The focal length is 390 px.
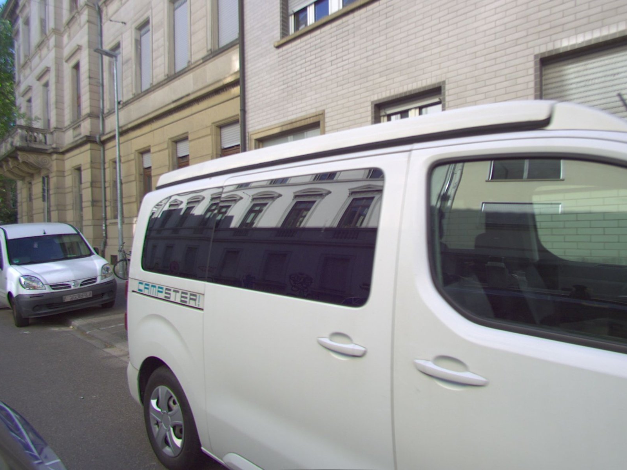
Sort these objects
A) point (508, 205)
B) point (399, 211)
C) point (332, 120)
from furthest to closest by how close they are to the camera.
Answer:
point (332, 120), point (399, 211), point (508, 205)

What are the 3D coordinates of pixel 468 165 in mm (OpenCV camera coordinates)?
(527, -230, 1306)

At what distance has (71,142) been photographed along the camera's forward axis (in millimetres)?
15773

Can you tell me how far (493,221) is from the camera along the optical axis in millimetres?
1204

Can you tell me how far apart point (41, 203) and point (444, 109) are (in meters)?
20.7

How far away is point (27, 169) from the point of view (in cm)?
1761

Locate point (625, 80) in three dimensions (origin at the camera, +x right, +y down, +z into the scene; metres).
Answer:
(0.88, -0.42, 1.06)

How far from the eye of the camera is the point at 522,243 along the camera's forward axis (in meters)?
1.19

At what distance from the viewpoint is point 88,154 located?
14.5m

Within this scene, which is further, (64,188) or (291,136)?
(64,188)

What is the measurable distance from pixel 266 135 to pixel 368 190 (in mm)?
597

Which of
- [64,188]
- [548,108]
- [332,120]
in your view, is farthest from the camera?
[64,188]

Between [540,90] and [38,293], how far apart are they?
7.84m

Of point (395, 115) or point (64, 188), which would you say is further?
point (64, 188)

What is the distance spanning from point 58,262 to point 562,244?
8477 millimetres

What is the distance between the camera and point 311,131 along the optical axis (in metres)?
1.62

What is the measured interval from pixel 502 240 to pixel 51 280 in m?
7.67

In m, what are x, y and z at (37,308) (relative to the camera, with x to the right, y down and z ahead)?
(-4.58, 1.19, 6.73)

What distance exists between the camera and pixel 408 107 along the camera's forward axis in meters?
1.38

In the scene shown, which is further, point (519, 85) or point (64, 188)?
point (64, 188)

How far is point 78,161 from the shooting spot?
15.3 metres

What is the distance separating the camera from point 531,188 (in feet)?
3.83

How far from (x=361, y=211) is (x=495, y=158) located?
18.8 inches
